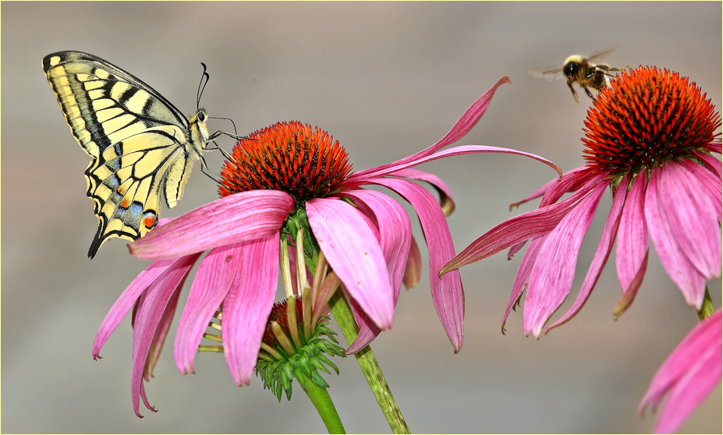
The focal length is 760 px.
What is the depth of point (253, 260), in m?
0.183
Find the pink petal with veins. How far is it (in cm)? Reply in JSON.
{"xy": [437, 256], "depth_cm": 19.2}
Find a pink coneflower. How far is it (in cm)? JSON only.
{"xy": [271, 214], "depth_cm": 17.7}
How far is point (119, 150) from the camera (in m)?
0.277
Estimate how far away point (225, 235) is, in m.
0.165
